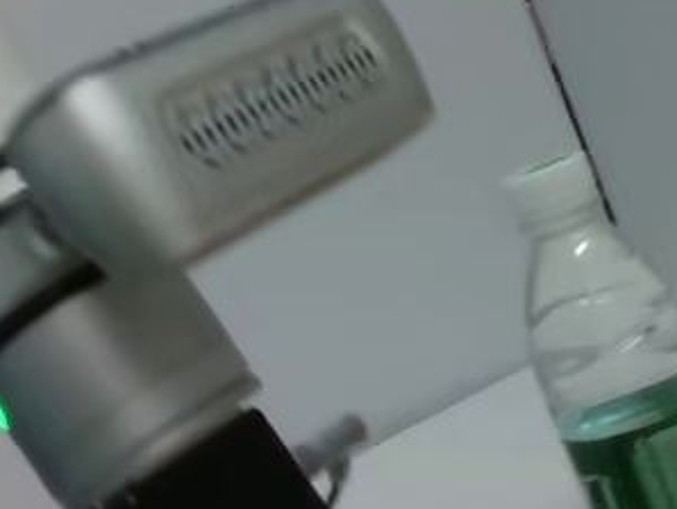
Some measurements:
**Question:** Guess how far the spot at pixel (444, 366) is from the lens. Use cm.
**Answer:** 93.5 centimeters

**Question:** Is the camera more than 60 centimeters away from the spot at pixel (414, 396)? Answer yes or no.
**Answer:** Yes

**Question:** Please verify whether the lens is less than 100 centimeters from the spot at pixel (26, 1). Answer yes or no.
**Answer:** Yes

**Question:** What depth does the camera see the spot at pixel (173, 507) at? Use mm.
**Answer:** 334 millimeters

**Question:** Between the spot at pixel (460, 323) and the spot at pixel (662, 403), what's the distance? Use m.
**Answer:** 0.454 meters

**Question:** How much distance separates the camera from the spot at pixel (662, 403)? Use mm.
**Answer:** 485 millimeters

